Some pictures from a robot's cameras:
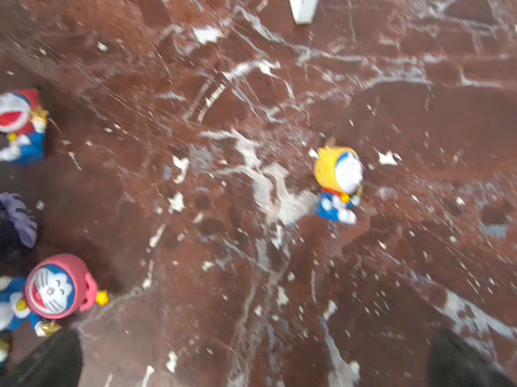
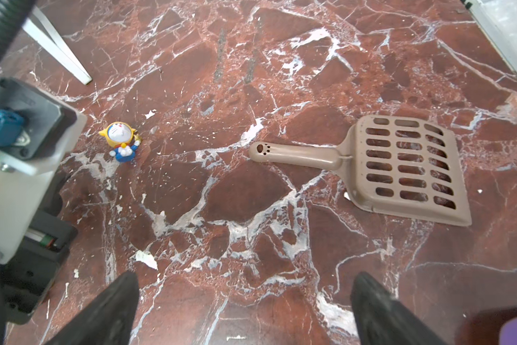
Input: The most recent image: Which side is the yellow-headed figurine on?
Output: left
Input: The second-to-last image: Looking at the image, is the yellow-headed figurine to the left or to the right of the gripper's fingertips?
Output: right
